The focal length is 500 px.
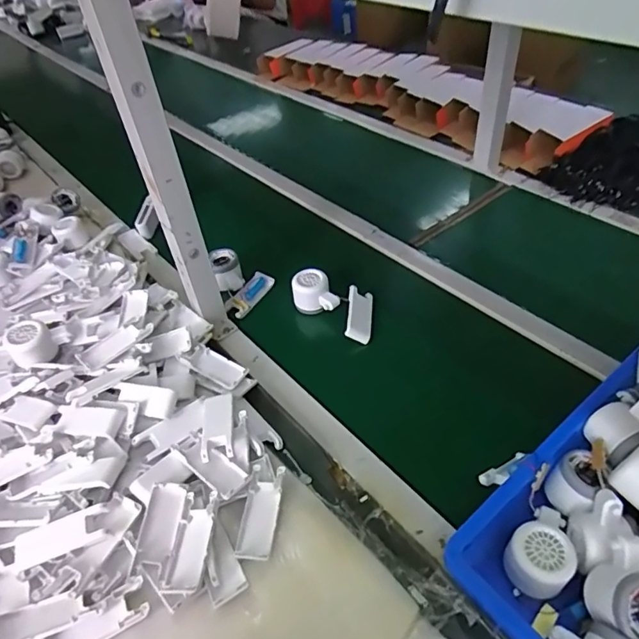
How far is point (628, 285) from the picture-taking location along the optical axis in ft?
2.750

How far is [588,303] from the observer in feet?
2.779

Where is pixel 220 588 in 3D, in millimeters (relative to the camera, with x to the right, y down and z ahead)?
(-99, 270, 502)

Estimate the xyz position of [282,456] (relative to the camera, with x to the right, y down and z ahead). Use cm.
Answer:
(-4.6, 17.1, 62.8)

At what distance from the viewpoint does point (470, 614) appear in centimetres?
48.8

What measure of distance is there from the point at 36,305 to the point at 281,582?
2.044 ft

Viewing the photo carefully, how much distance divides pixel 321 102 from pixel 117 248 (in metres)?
0.866

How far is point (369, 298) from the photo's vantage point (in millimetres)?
802

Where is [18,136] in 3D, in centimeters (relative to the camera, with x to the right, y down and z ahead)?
(-80.3, -48.9, 133.9)

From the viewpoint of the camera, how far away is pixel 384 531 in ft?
1.811

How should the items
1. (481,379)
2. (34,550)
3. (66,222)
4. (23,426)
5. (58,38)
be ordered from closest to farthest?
(34,550) → (23,426) → (481,379) → (66,222) → (58,38)

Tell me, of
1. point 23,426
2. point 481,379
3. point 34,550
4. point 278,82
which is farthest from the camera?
point 278,82

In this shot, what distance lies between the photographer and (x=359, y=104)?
1429 millimetres

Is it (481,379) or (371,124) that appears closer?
(481,379)

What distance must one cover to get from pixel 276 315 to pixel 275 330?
2.4 centimetres

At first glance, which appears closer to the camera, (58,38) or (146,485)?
(146,485)

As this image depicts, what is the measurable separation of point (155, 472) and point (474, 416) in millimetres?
483

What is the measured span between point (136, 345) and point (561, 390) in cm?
62.6

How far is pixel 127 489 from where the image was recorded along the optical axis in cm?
57.6

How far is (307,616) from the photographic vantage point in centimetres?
48.5

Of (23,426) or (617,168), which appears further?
(617,168)

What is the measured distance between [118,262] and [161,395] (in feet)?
1.125

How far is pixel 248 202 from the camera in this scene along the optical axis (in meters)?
1.101
